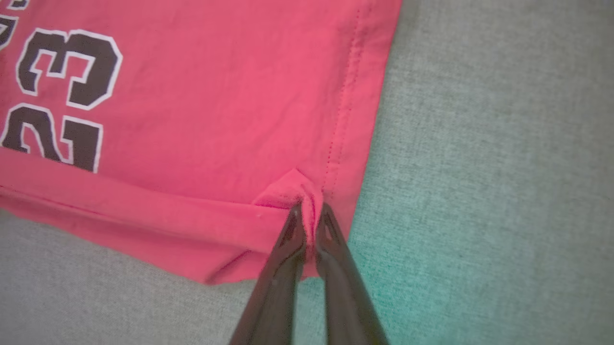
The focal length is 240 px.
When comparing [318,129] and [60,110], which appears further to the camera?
[60,110]

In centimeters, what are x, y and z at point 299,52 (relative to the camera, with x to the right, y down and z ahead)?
(-0.3, -5.7, 11.6)

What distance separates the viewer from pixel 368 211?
0.113 metres

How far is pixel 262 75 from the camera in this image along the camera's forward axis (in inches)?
4.66

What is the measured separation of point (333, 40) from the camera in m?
0.113

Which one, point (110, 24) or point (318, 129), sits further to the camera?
point (110, 24)

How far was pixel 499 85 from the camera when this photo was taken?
0.111 m

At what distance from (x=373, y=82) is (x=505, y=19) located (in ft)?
0.236

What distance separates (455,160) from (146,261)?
169mm

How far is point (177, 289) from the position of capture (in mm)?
126

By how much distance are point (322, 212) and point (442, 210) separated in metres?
0.059

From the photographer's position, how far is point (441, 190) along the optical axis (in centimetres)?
11.0

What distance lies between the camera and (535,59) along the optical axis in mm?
110

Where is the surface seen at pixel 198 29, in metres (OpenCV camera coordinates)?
(-0.056, -0.073, 0.125)

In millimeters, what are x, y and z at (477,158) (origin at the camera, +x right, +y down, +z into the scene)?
(79, -6, 109)

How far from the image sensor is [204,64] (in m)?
0.123

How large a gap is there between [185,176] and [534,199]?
16.9 cm

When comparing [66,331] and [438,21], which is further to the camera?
[66,331]

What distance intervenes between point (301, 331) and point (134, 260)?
102 mm

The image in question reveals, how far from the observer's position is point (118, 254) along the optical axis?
0.424ft

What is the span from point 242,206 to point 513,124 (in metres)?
0.131
